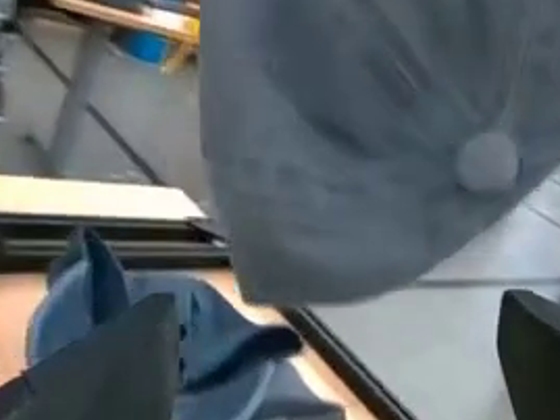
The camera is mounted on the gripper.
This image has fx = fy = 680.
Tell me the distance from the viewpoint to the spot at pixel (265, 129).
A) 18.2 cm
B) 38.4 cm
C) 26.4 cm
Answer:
A) 18.2 cm
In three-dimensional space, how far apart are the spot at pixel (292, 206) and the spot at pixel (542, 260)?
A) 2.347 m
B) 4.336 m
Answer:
B) 4.336 m
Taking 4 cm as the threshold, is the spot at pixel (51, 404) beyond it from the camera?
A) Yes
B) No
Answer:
A) Yes
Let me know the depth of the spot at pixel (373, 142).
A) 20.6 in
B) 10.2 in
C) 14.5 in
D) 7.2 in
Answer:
D) 7.2 in
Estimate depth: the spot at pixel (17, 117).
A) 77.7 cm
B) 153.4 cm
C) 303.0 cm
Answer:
C) 303.0 cm
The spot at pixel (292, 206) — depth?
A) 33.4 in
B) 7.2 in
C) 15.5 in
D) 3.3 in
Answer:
B) 7.2 in
